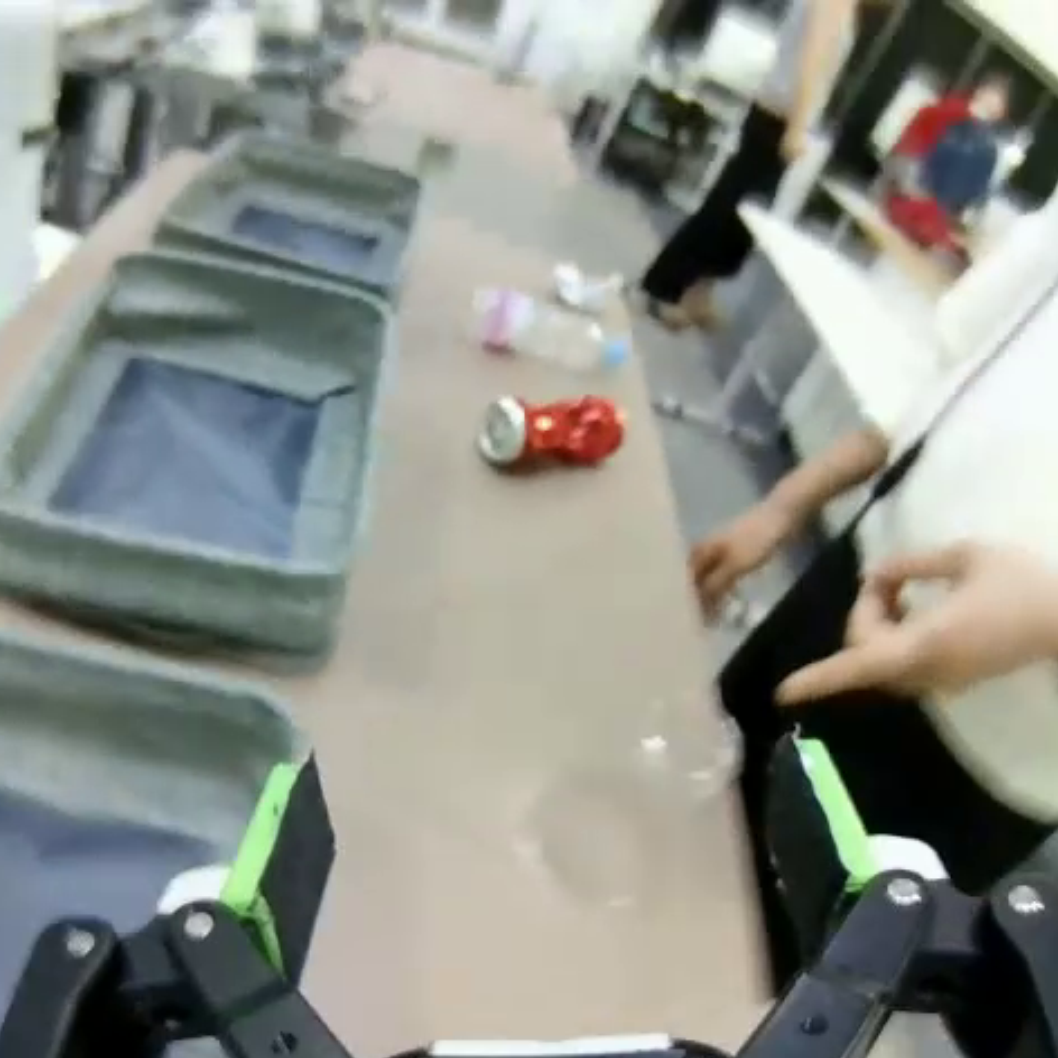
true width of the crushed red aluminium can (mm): 49
